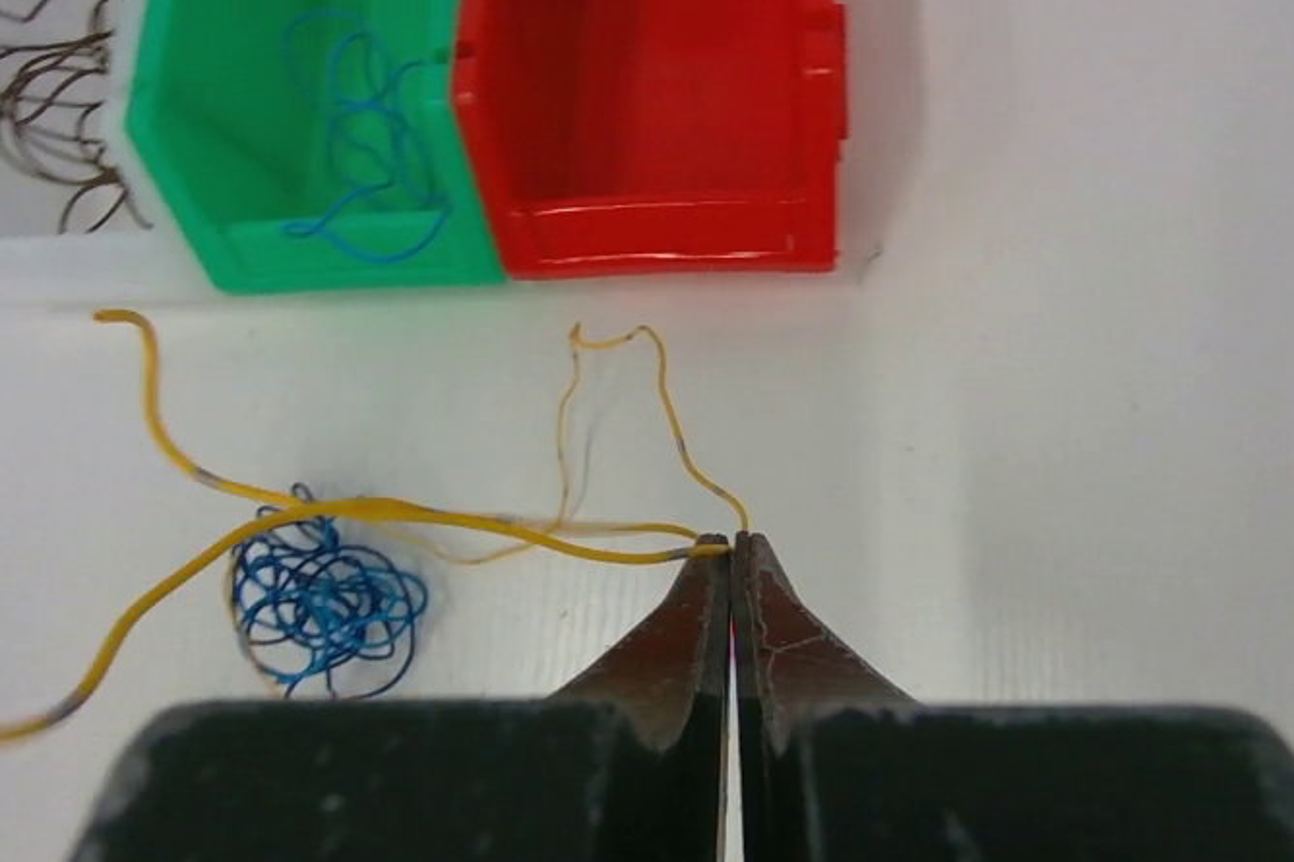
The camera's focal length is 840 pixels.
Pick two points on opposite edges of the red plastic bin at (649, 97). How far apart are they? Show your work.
Actual span ≈ 12.2 cm
Opposite edges: (462, 132), (845, 132)
Span in pixels = 845 − 462 = 383 px
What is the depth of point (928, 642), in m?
0.282
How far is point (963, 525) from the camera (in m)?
0.287
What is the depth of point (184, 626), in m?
0.333
